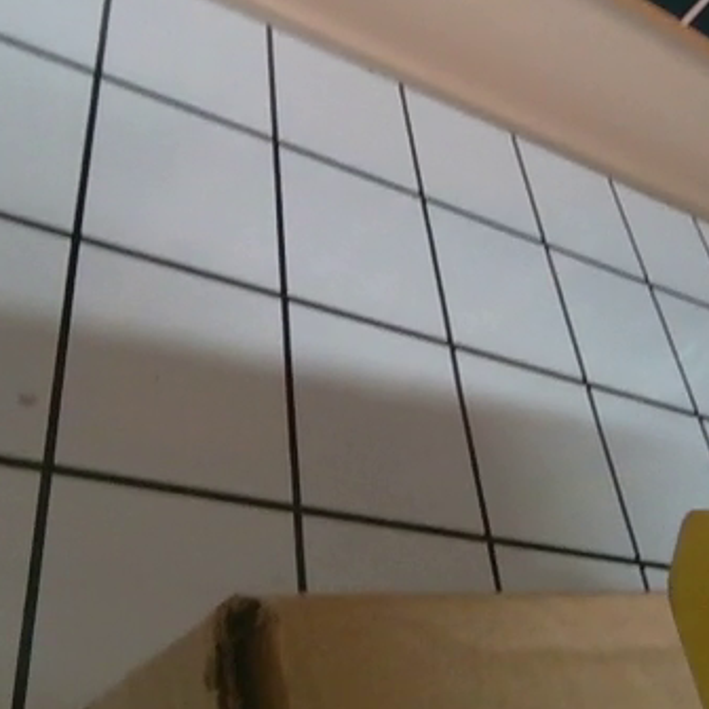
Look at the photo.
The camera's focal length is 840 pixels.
Q1. How far from the tips of my gripper is the cardboard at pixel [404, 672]?
A1. 4.1 cm

